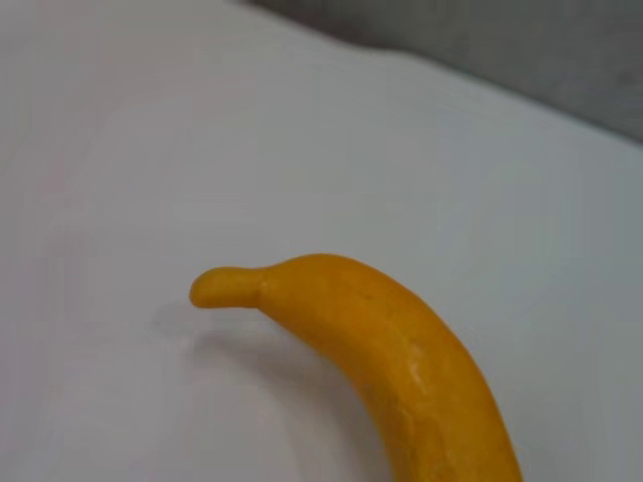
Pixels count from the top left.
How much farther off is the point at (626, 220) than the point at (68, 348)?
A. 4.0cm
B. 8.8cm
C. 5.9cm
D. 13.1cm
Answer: D
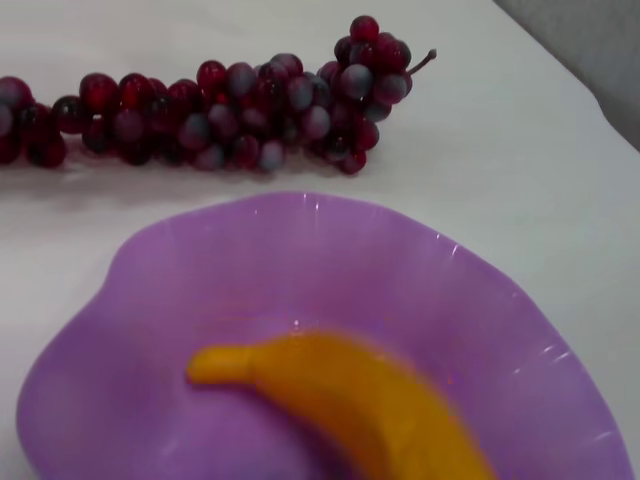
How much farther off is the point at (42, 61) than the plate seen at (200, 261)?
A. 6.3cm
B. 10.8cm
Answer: B
